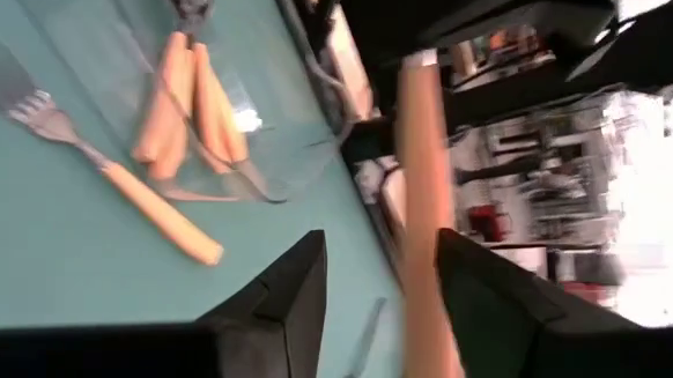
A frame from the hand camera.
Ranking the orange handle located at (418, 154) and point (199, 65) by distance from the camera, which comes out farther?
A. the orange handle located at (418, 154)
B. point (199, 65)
B

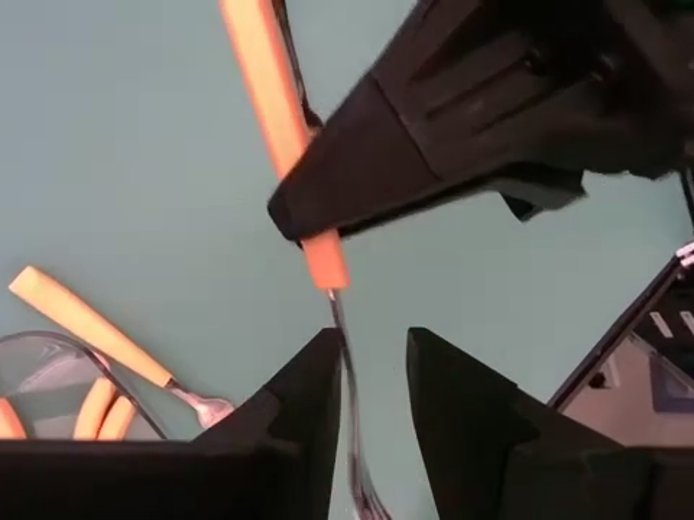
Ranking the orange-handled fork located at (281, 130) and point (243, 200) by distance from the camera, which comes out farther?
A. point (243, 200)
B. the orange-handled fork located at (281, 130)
A

